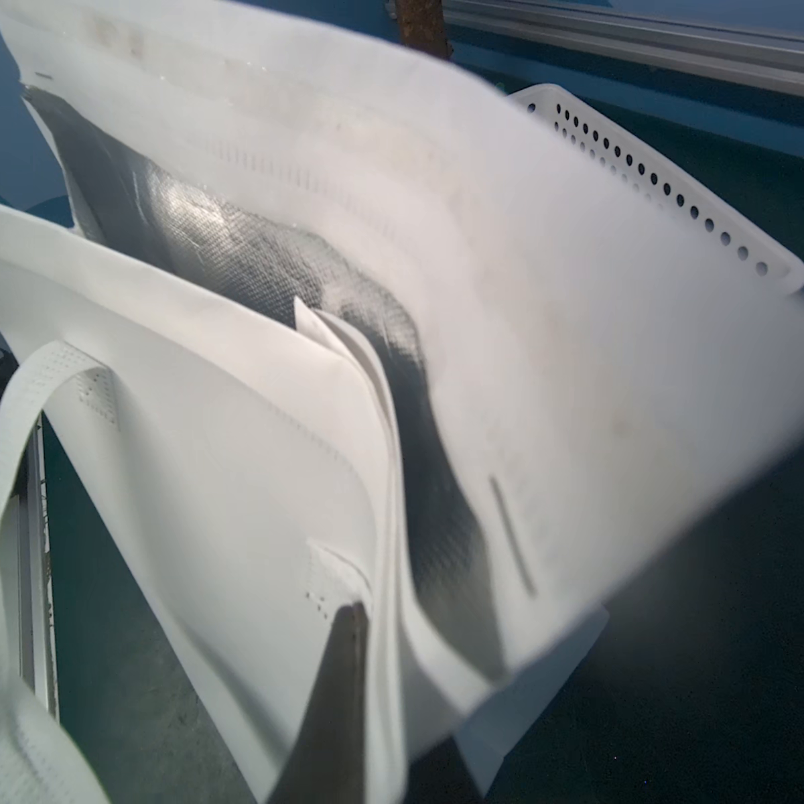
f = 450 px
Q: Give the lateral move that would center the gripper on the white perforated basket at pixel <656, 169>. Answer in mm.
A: right by 224 mm
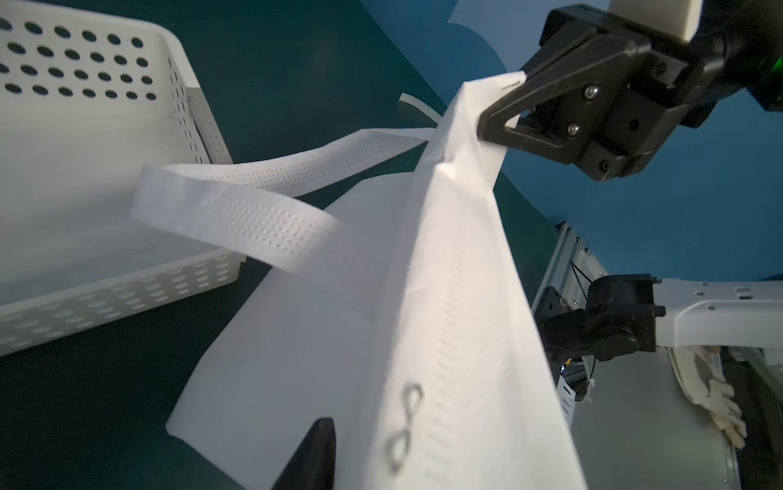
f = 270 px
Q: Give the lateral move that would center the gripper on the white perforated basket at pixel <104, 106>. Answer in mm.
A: left by 261 mm
